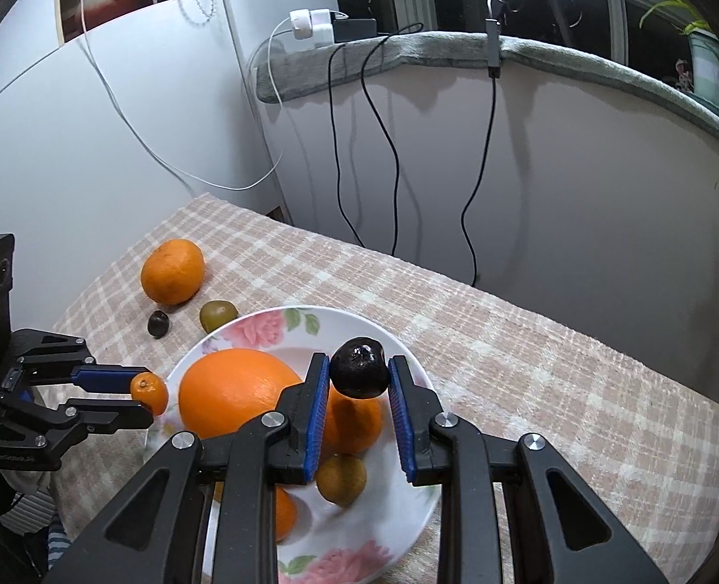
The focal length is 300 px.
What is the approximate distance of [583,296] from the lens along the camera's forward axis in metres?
0.323

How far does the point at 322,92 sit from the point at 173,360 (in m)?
0.408

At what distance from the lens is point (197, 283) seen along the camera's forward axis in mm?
264

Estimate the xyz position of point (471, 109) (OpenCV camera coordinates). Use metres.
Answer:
(0.128, -0.207, 0.272)

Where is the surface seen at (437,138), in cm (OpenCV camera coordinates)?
(9.9, -19.3, 32.8)

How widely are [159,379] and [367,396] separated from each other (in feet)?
0.385

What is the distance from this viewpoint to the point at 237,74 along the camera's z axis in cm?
41.2

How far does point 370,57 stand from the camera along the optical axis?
0.935ft

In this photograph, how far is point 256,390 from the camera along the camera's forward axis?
11.9 centimetres

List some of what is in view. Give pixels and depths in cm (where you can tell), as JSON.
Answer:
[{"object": "plate", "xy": [412, 374]}, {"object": "dark round fruit", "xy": [358, 373], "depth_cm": 10.8}, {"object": "small brown fruit", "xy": [341, 479], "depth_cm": 12.1}]

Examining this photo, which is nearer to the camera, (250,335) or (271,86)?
(250,335)

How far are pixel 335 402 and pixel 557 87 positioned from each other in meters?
0.335

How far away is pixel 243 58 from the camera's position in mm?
394

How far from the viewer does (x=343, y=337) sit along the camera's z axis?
0.180m

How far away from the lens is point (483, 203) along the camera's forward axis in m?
0.350

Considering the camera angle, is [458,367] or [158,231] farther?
[158,231]

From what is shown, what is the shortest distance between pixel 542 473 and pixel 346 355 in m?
0.081

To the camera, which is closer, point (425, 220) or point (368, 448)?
point (368, 448)
